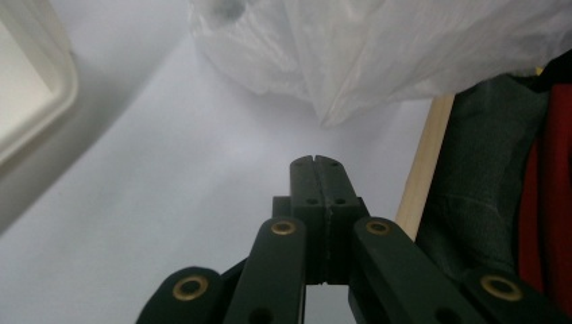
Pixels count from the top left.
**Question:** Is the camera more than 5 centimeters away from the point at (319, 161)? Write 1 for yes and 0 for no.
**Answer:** 1

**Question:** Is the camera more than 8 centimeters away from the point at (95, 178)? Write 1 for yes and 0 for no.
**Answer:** 1

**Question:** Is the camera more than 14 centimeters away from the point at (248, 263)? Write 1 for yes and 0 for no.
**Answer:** 0

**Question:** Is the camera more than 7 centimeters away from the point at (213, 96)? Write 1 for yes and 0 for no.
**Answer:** 1

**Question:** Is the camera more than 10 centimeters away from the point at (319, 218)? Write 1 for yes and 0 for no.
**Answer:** 0

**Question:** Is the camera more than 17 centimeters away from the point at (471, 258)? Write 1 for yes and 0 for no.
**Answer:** 1

